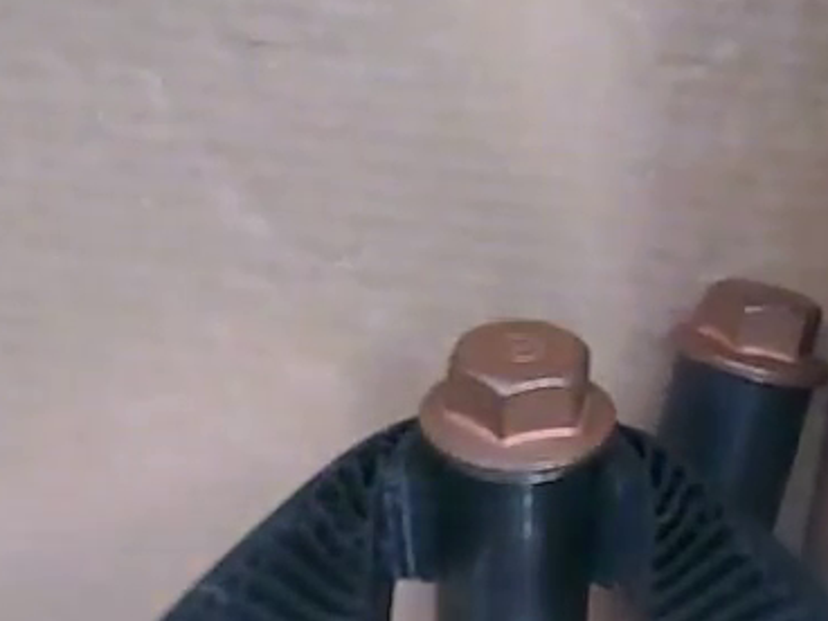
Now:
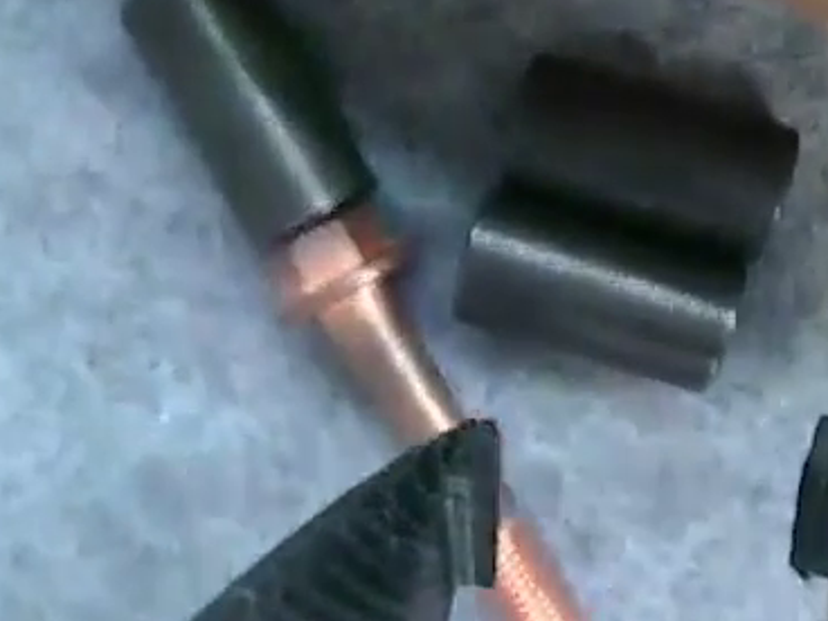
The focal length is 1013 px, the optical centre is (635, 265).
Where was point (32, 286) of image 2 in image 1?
out of view
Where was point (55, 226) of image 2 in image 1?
out of view
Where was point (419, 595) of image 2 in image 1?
on the gripper
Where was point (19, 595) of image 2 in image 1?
out of view
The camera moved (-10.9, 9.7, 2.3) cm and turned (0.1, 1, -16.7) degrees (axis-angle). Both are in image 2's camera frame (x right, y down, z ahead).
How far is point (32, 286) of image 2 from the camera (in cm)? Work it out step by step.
Same point in image 1: out of view, so can't triangulate
Depth by eye ~ 15.3 cm
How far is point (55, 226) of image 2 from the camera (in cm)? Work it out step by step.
Same point in image 1: out of view, so can't triangulate
Depth by eye ~ 15.2 cm
